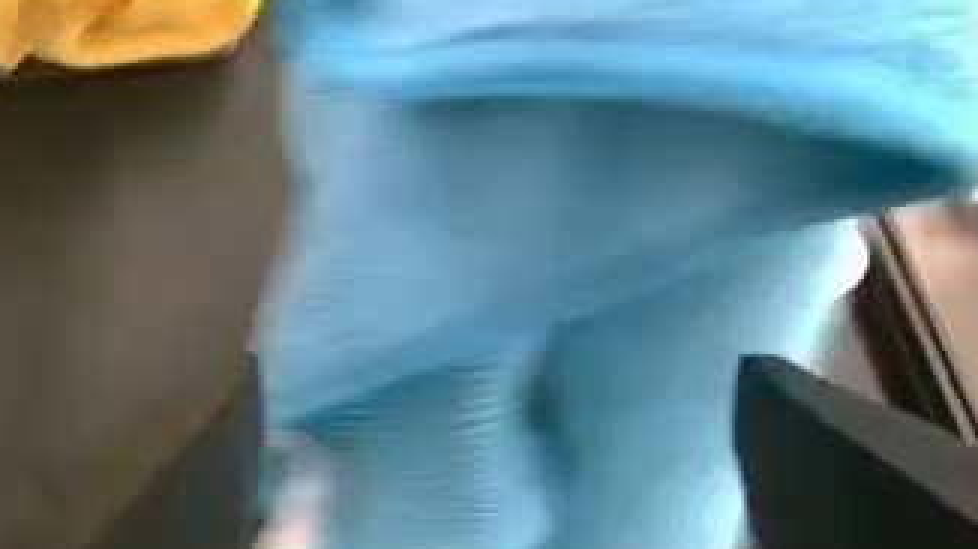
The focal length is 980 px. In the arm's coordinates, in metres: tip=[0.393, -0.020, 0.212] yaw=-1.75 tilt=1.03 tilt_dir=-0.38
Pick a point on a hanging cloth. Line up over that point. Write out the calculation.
Hanging cloth: pixel (646, 250)
Where the gripper would land: (392, 511)
Gap right in the picture ≈ 0.011 m
Gap up in the picture ≈ 0.011 m
Picture right, in the arm's axes = (cos(yaw), sin(yaw)) = (cos(-1.75), sin(-1.75)) = (-0.178, -0.984)
Picture up, in the arm's axes = (-sin(yaw), cos(yaw)) = (0.984, -0.178)
Move = gap right · picture right + gap up · picture up = 0.011 · (-0.178, -0.984) + 0.011 · (0.984, -0.178) = (0.009, -0.013) m
Target = tip + move = (0.393, -0.020) + (0.009, -0.013) = (0.402, -0.033) m
Distance to move = √(0.009² + (-0.013)²) = 0.016 m
Already lined up (within 0.02 m)? 0.016 < 0.02, so yes
